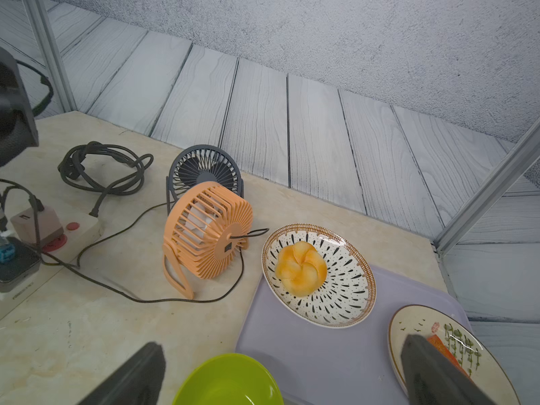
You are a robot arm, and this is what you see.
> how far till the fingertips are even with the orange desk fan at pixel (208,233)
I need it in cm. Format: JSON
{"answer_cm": 18.6}
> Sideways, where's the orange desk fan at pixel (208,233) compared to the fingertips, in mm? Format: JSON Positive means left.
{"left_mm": 83}
